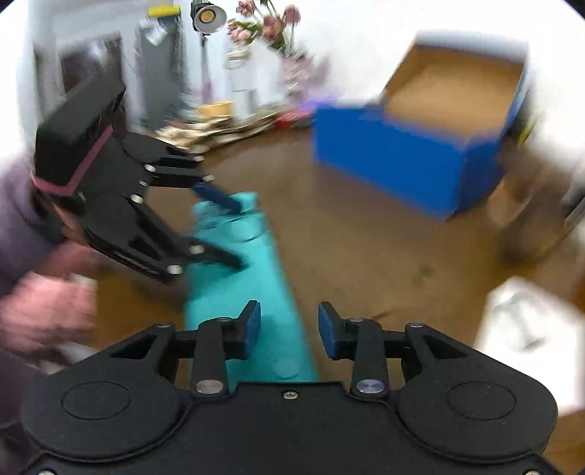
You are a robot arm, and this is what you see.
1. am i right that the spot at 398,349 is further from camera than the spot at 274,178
No.
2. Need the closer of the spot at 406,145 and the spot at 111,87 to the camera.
The spot at 111,87.
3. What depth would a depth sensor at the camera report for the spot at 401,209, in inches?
13.0 in.
